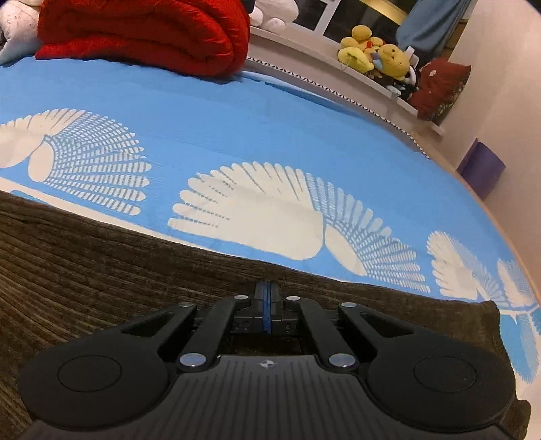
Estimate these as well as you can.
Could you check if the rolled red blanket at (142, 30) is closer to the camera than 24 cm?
no
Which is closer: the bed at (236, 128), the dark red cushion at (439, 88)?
bed
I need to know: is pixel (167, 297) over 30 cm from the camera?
no
